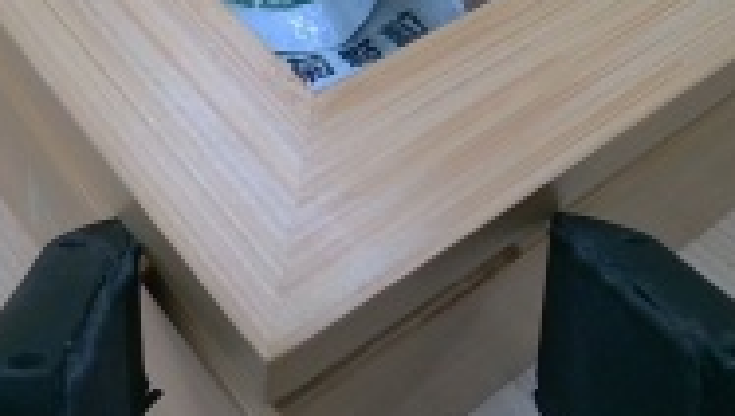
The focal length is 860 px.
Question: Measure how far the surface at (96, 359) and the surface at (524, 158) are from each other. A rough figure will do.
Answer: A string stretched from the surface at (96, 359) to the surface at (524, 158) would measure 0.04m.

Question: Measure how far the surface at (571, 209) and the surface at (88, 37) are from each other. A rough figure will do.
Answer: A string stretched from the surface at (571, 209) to the surface at (88, 37) would measure 0.05m.

Question: Measure how far the surface at (603, 170) and the surface at (143, 166) are from each other. A rough figure will do.
Answer: A string stretched from the surface at (603, 170) to the surface at (143, 166) would measure 0.05m.

